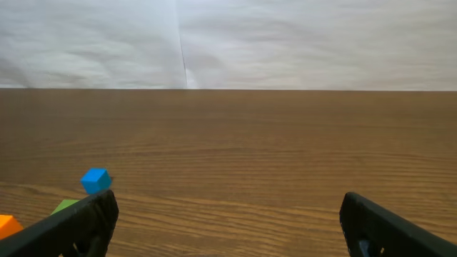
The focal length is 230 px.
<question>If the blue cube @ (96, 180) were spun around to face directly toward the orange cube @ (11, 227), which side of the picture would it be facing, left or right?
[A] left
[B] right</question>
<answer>A</answer>
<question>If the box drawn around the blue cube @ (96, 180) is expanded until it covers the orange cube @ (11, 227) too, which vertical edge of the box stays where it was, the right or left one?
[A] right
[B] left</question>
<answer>A</answer>
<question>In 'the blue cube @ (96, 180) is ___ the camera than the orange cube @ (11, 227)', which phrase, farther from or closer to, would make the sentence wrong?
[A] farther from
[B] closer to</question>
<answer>B</answer>
